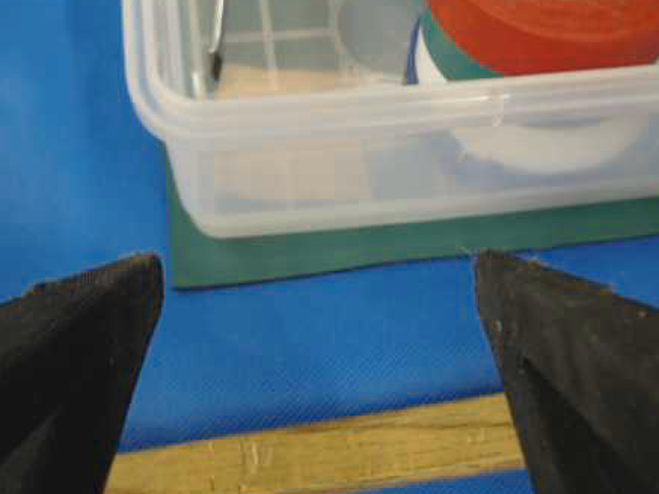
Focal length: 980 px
Q: Can you tell how far the spot at (3,116) is from the camera? Use a full sentence.
A: The spot at (3,116) has a depth from the camera of 32.6 centimeters.
Q: If I'm looking through this camera, how far away is the spot at (564,425)? Use a full sentence.
A: From the lens, the spot at (564,425) is about 12.8 centimeters away.
Q: the camera and the spot at (394,110) more than 10 centimeters apart? Return a boolean.
A: true
Q: Is the spot at (525,365) in excess of 10 centimeters from the lens? Return a boolean.
A: true
Q: What depth does the camera see the spot at (380,193) at? Use a full sentence.
A: Measured from the camera, the spot at (380,193) is 28.9 centimeters away.
Q: Along the viewing direction, how far away is the spot at (116,380)? Use a full sentence.
A: Looking through the camera, the spot at (116,380) is about 13.4 centimeters away.
